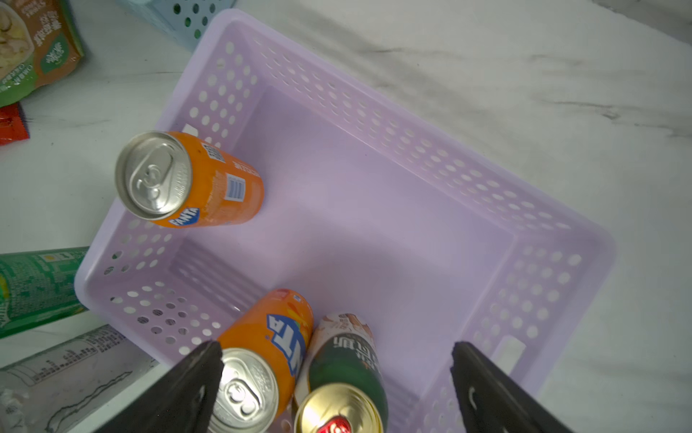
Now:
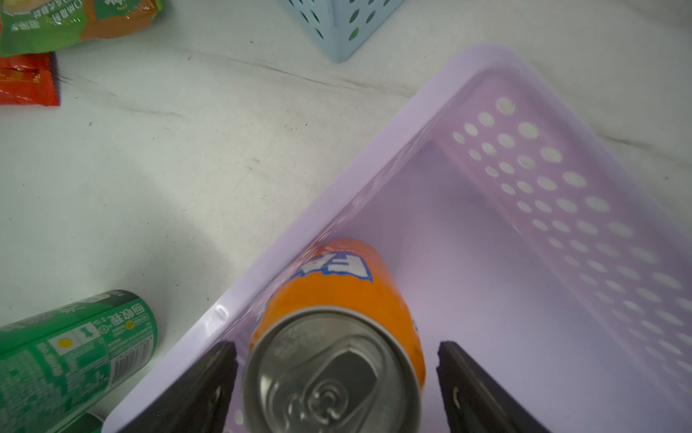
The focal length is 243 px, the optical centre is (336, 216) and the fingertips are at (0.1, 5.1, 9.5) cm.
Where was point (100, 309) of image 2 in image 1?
[73, 249]
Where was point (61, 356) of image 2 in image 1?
[48, 262]
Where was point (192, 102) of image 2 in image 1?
[116, 109]
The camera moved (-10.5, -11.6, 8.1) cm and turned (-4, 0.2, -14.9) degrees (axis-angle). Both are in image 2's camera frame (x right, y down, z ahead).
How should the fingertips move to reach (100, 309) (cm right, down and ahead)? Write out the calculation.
Same point in image 1: (73, 249)
Lens distortion: small
Corrected for the turn = (73, 249) rotated by (4, -0.2, 14.9) degrees = (73, 163)
Parallax in y = 163 − 309 = -146 px
Pixels from centre = 163 − 216 = -53 px
Depth = (focal length × move down − pixels from centre × move ahead) ÷ parallax = (243 × (-11.6) − (-53) × 8.1) ÷ (-146) = (-2818.8 − (-429.3)) ÷ (-146) = -2389.5 ÷ (-146) = 16.4 cm
Right of the camera ≈ -16.0 cm
Down from the camera ≈ 5.9 cm
Offset = (right, down, depth) − fingertips = (-16.0, 5.9, 16.4) − (0.1, 5.1, 9.5) = (-16.1, 0.8, 6.9) cm
If I closed now, would that point be between the fingertips? no
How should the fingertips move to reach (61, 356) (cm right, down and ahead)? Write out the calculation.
Same point in image 1: (48, 262)
Lens distortion: small
Corrected for the turn = (48, 262) rotated by (4, -0.2, 14.9) degrees = (46, 169)
Parallax in y = 169 − 356 = -187 px
Pixels from centre = 169 − 216 = -47 px
Depth = (focal length × move down − pixels from centre × move ahead) ÷ parallax = (243 × (-11.6) − (-47) × 8.1) ÷ (-187) = (-2818.8 − (-380.7)) ÷ (-187) = -2438.1 ÷ (-187) = 13.0 cm
Right of the camera ≈ -14.8 cm
Down from the camera ≈ 7.0 cm
Offset = (right, down, depth) − fingertips = (-14.8, 7.0, 13.0) − (0.1, 5.1, 9.5) = (-14.9, 1.9, 3.5) cm
If I closed now, would that point be between the fingertips? no
